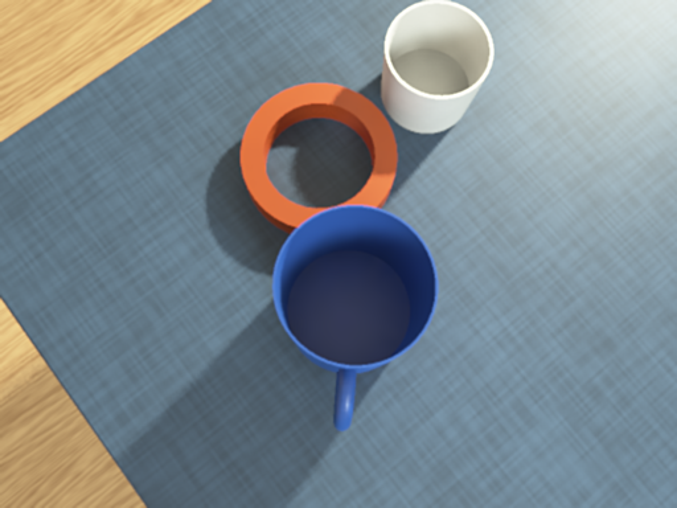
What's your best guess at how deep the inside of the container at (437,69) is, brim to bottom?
Approximately 5.4 centimetres.

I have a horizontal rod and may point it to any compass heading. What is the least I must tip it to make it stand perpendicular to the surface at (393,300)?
Approximately 90 deg.

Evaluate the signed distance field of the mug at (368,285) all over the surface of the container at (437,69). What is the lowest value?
Approximately 9.2 centimetres.

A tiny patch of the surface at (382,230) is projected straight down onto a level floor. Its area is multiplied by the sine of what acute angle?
Approximately 1 deg.

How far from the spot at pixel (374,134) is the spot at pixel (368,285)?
Approximately 10.3 centimetres.

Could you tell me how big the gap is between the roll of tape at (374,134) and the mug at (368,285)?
Approximately 0.9 centimetres.

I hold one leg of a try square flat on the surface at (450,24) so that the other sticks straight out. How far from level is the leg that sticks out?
Approximately 2 deg.

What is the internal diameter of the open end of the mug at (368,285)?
Approximately 8.7 centimetres.

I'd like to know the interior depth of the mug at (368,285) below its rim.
Approximately 9.3 centimetres.

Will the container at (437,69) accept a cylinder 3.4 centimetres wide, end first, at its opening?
Yes.

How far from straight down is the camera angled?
Approximately 13 deg.

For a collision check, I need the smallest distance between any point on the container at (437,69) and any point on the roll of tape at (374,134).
Approximately 1.1 centimetres.

